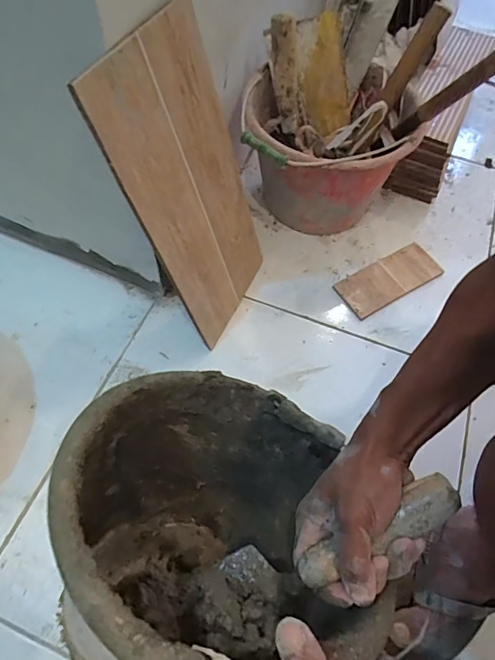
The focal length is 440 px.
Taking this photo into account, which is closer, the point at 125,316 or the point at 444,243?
the point at 125,316

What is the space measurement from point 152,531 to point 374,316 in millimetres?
441

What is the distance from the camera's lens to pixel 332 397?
0.629 metres

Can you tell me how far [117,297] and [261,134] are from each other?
0.336 meters

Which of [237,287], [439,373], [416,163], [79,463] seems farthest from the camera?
[416,163]

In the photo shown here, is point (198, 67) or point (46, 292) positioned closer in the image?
point (198, 67)

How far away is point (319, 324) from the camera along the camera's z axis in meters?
0.692

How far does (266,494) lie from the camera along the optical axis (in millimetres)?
504

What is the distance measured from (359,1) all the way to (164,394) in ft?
2.101

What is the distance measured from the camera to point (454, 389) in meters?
0.367

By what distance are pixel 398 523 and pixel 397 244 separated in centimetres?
55.3

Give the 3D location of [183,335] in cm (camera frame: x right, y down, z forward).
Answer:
(-9.9, 0.7, 68.0)

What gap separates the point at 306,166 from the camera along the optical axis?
0.581 metres

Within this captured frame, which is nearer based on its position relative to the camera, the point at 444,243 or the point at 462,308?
the point at 462,308

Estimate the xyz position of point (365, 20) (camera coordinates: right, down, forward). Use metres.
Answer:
(0.186, -0.489, 0.667)

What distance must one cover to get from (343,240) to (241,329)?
26.0 centimetres

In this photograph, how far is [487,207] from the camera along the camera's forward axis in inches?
32.84

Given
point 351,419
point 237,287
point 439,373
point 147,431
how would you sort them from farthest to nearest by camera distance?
point 237,287, point 351,419, point 147,431, point 439,373

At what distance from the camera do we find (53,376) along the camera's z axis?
0.643 meters

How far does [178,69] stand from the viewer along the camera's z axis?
0.450 meters

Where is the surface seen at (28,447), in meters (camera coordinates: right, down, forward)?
(-0.293, 0.156, 0.598)

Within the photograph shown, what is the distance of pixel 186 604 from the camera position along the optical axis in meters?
0.384

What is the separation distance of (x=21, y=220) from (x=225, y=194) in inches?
14.02
